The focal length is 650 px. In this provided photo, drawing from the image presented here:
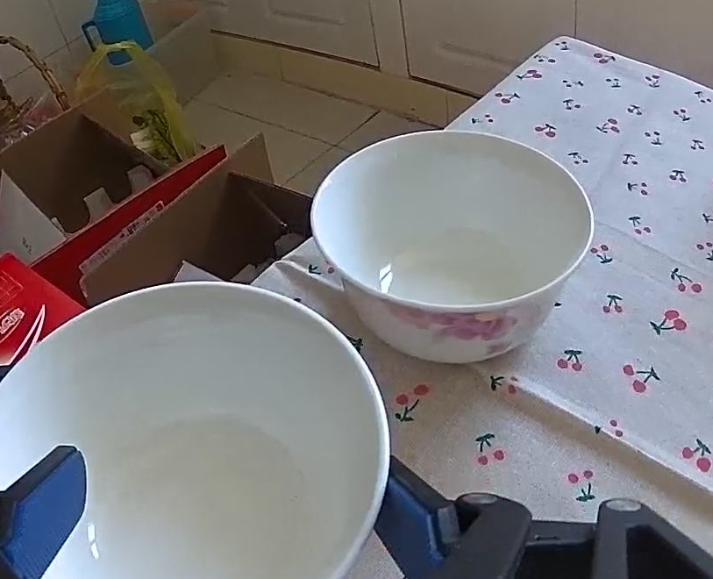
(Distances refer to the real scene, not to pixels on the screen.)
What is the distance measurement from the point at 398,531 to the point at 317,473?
0.042 m

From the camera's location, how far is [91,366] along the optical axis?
6.35 inches

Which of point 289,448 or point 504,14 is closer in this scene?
point 289,448

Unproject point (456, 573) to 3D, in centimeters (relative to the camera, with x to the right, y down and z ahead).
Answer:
(1.3, 3.4, 7.5)

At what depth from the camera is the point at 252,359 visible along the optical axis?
165 millimetres

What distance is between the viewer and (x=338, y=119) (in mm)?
1466

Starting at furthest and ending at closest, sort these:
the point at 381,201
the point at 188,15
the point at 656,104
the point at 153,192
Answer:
the point at 188,15 → the point at 153,192 → the point at 656,104 → the point at 381,201

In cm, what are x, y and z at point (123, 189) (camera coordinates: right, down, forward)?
(-37.4, -16.5, 100.5)

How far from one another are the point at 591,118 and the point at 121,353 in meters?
0.327

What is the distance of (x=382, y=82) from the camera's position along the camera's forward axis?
1.404m

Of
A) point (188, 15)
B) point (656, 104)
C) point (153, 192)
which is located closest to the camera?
point (656, 104)

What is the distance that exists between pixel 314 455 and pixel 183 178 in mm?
657

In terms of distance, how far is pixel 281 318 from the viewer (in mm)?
161

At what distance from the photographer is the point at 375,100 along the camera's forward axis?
4.789 feet

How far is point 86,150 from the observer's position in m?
0.963

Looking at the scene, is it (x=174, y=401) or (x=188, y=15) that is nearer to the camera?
(x=174, y=401)

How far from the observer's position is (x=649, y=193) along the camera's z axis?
1.087ft

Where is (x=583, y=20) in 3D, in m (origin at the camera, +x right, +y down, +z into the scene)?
(0.401, -0.447, 0.996)

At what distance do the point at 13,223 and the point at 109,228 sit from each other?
9.60 inches

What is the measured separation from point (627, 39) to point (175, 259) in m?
0.800

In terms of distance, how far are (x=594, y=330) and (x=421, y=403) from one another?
0.280 ft

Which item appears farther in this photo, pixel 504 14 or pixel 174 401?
pixel 504 14

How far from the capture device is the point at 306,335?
157mm
